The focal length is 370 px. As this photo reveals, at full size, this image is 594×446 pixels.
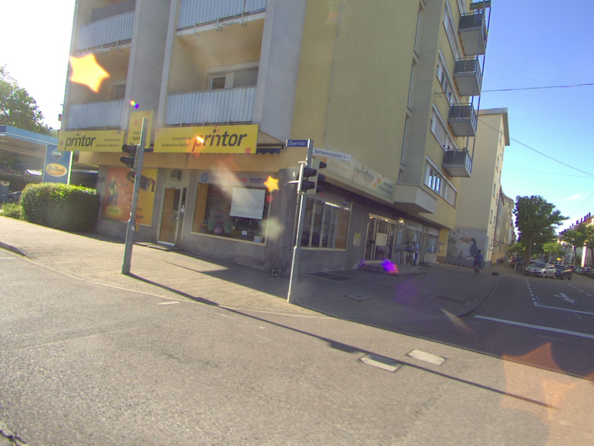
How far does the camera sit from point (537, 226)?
4424 cm

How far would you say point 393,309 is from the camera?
8.95m

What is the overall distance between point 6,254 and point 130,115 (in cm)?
579

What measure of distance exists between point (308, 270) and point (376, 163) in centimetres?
492

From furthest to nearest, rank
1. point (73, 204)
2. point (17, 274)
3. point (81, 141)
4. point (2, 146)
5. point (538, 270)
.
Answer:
point (538, 270) > point (2, 146) > point (73, 204) > point (81, 141) > point (17, 274)

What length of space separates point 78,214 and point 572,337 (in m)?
17.4

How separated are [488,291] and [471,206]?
2310 centimetres

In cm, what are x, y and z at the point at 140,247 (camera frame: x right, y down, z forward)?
(-550, 85, 1320)

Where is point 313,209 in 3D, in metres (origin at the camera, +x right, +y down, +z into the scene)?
(0.62, -0.46, 13.50)

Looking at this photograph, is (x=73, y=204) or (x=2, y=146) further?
(x=2, y=146)

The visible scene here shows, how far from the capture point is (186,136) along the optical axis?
11289 mm

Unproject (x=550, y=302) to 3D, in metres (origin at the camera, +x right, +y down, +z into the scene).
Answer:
(10.82, 3.27, 15.05)

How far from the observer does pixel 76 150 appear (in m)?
14.4

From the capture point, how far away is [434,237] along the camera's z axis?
3261 cm

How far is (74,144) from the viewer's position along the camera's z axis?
14.5m

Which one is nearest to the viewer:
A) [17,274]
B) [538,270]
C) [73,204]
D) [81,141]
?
[17,274]

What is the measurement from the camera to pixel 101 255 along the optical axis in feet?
34.8

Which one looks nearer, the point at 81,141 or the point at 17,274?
the point at 17,274

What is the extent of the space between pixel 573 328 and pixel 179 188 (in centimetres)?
1306

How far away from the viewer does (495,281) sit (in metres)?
23.2

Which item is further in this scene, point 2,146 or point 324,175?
point 2,146

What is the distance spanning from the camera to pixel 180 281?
8.65 m

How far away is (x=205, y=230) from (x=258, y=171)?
3.24 metres
